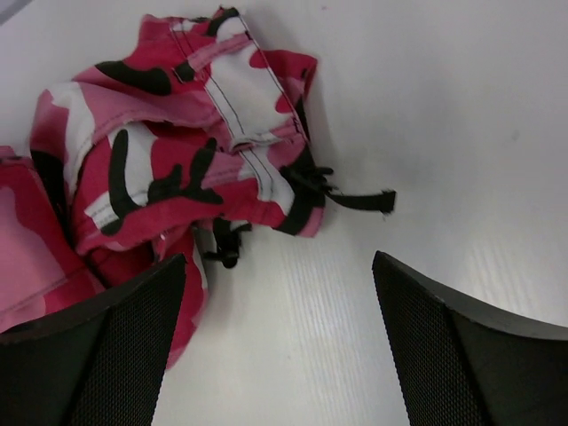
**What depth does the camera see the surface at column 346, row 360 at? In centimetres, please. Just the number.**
22.7

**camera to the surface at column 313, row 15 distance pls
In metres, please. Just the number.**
0.232

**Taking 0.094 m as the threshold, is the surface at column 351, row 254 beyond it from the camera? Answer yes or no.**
Yes

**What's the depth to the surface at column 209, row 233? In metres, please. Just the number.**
0.262

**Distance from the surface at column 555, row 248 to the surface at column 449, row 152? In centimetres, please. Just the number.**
7.4

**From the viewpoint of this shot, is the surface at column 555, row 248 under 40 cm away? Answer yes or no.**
Yes

